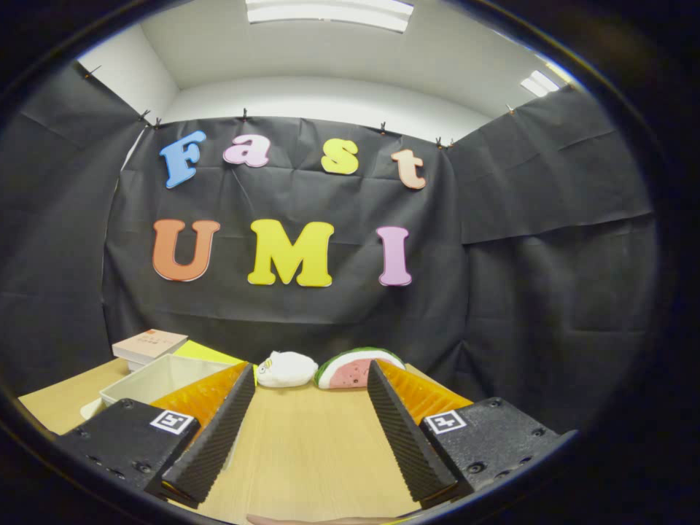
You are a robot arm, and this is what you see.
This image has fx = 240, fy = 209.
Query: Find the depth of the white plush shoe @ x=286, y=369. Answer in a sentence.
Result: The z-distance from the camera to the white plush shoe @ x=286, y=369 is 23.5 in.
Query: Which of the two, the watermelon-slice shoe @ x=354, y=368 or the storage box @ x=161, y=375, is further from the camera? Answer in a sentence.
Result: Depth comparison of the watermelon-slice shoe @ x=354, y=368 and the storage box @ x=161, y=375: the farther is the watermelon-slice shoe.
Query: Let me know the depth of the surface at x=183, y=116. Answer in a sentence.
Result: The distance from the camera to the surface at x=183, y=116 is 32.8 in.
